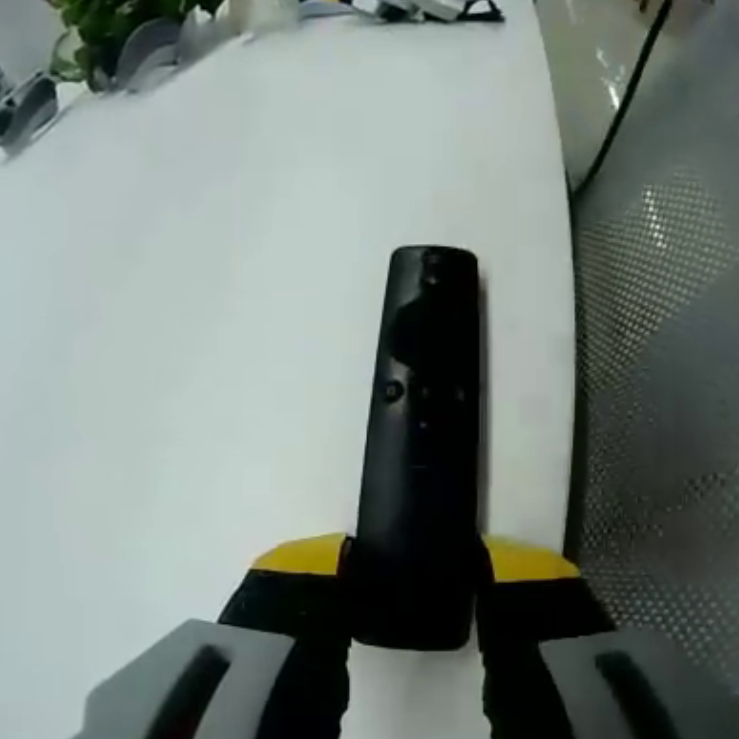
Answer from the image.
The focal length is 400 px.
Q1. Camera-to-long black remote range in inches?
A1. About 3.9 inches

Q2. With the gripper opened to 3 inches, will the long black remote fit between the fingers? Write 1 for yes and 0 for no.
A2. 1

